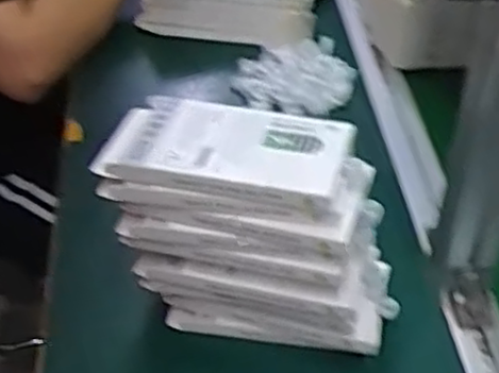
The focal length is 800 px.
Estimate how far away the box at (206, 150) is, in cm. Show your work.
Endpoints: (102, 145), (340, 193)
Real size: about 15.2 cm
Apparent size = sqrt((340 - 102)^2 + (193 - 145)^2) = 243 px
Distance from the camera = focal length * real size / apparent size = 800 * 15.2 / 243 = 50.0 cm
